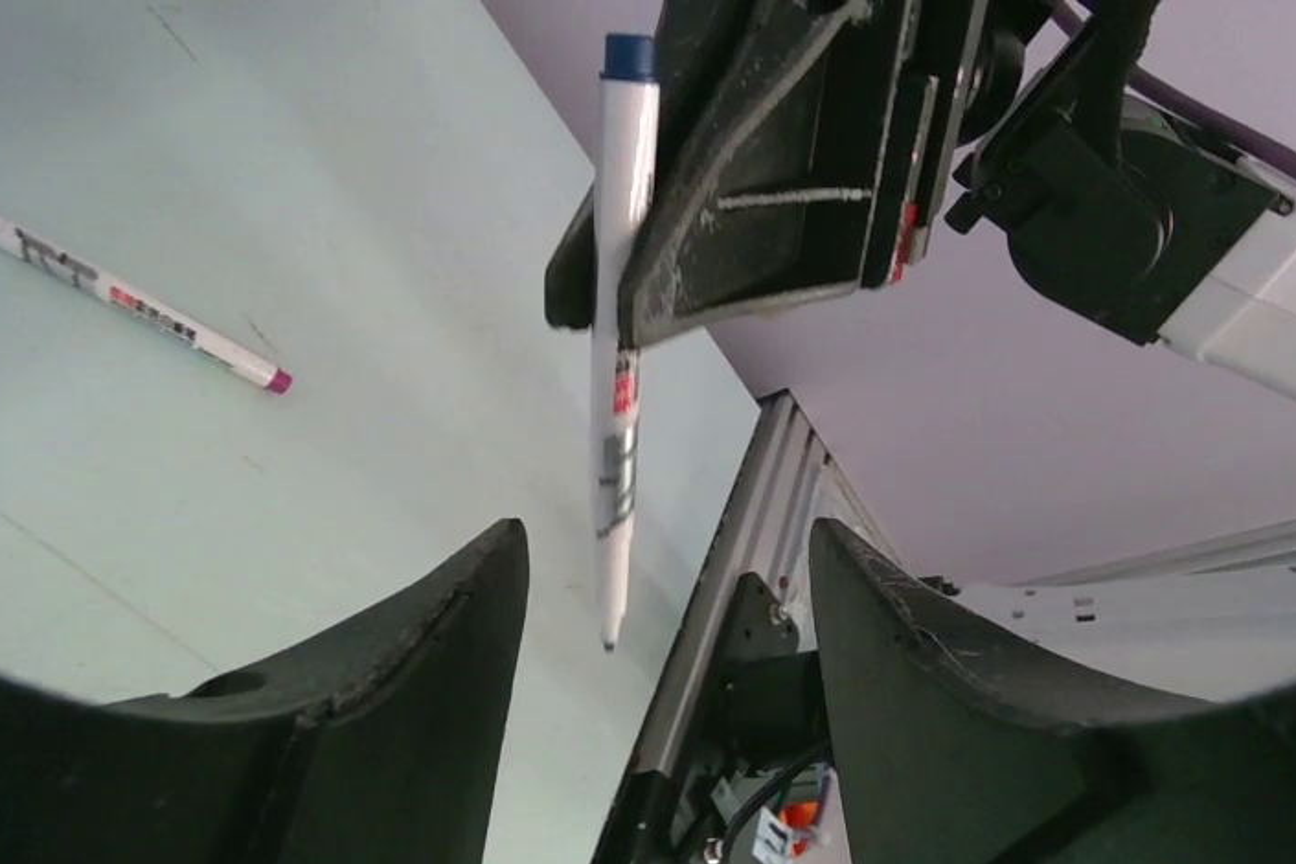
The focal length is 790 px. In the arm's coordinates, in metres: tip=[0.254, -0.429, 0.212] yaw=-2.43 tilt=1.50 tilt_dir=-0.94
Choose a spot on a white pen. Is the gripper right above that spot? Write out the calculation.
White pen: at (627, 87)
Where the gripper would land: (191, 715)
Error right in the picture ≈ -0.048 m, ignoring height (the point only appears right of the landing spot because of the viewpoint)
Error up in the picture ≈ 0.055 m
Picture right, in the arm's axes = (cos(yaw), sin(yaw)) = (cos(-2.43), sin(-2.43)) = (-0.757, -0.653)
Picture up, in the arm's axes = (-sin(yaw), cos(yaw)) = (0.653, -0.757)
Move = error right × picture right + error up × picture up = -0.048 × (-0.757, -0.653) + 0.055 × (0.653, -0.757) = (0.072, -0.010) m
New position = tip + move = (0.254, -0.429) + (0.072, -0.010) = (0.326, -0.439) m
Length of the move = √(0.072² + (-0.010)²) = 0.073 m
Lined up (within 0.02 m)? 0.073 ≥ 0.02, so no
